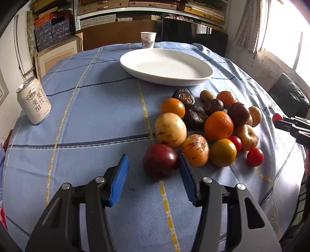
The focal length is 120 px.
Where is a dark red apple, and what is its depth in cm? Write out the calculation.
Position in the image: (160, 160)
Opposite edges: (143, 161), (177, 161)
Apparent size = 177 - 143 = 34 px
Actual size ≈ 3.5 cm
Distance from the camera = focal length * actual size / apparent size = 120 * 3.5 / 34 = 12.4 cm
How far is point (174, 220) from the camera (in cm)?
9.6
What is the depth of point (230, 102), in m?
0.19
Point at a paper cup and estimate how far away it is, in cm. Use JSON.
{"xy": [148, 39], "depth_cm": 42.6}
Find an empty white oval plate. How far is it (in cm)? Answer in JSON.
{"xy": [166, 67], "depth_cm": 32.1}
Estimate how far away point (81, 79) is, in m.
0.27
